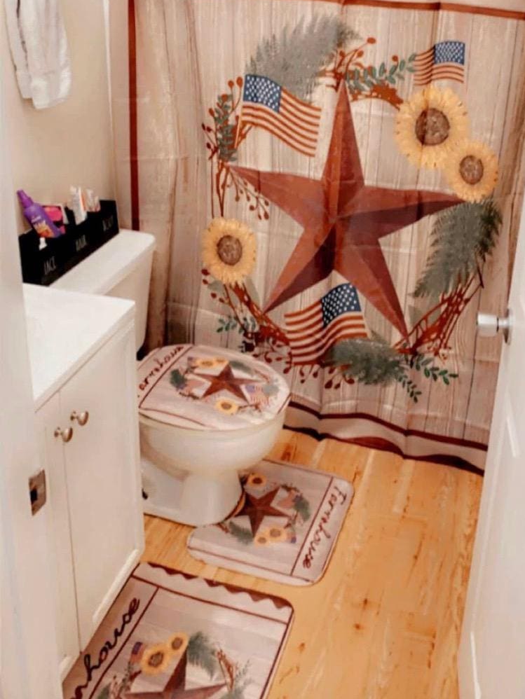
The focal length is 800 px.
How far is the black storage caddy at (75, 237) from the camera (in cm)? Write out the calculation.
Endpoints: (21, 268), (117, 210)
Actual size ≈ 28.2 cm
Size in the image = sqrt((117 - 21)^2 + (268 - 210)^2) = 112 px
Depth = focal length * actual size / size in the image = 800 * 28.2 / 112 = 201.4 cm
